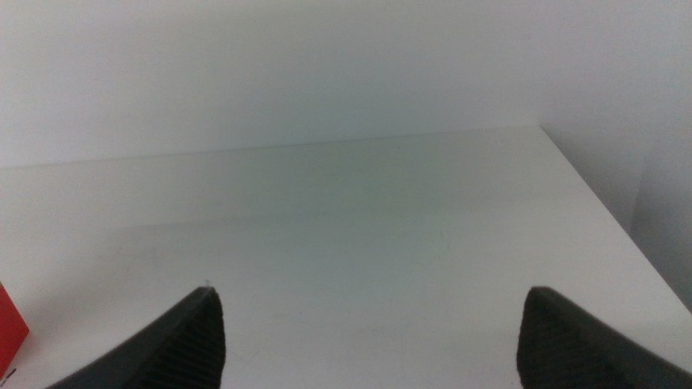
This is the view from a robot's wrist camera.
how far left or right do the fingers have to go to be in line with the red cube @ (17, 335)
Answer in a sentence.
The left/right gap between the gripper fingers and the red cube @ (17, 335) measures 25.1 centimetres to the left.
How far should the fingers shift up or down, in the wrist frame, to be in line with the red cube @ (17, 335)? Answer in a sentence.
For the arm to point straight at the red cube @ (17, 335), its up/down shift in the gripper's own frame is 15.2 centimetres down.
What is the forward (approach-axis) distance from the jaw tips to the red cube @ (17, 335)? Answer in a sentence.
In the pointing direction, the distance still to close between the jaws and the red cube @ (17, 335) is 20.4 centimetres.
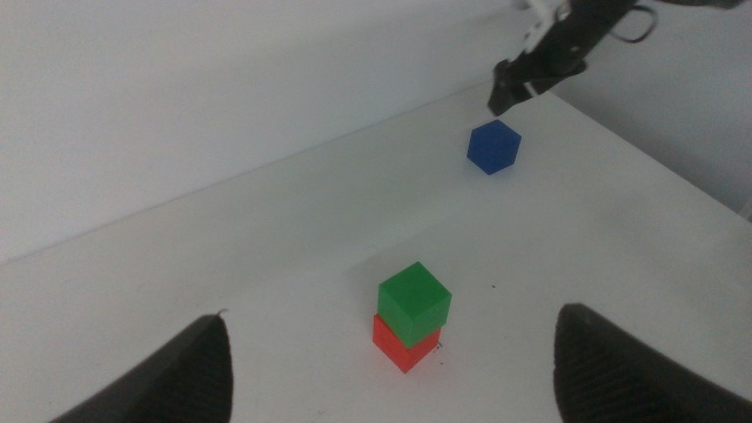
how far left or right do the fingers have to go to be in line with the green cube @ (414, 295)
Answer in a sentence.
The left/right gap between the gripper fingers and the green cube @ (414, 295) measures 3.1 centimetres to the right.
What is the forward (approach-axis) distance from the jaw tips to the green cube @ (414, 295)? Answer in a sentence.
In the pointing direction, the distance still to close between the jaws and the green cube @ (414, 295) is 32.8 centimetres.
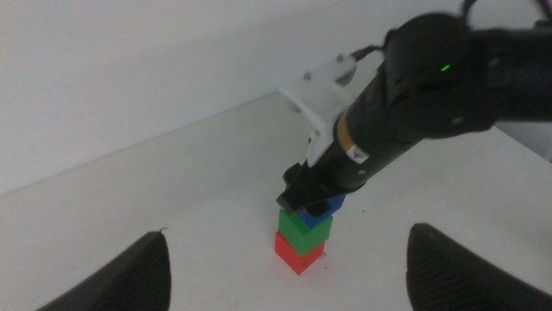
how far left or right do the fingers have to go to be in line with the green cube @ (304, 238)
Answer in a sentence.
The left/right gap between the gripper fingers and the green cube @ (304, 238) measures 3.0 centimetres to the right.
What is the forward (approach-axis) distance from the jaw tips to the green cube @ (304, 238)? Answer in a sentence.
In the pointing direction, the distance still to close between the jaws and the green cube @ (304, 238) is 31.0 centimetres.
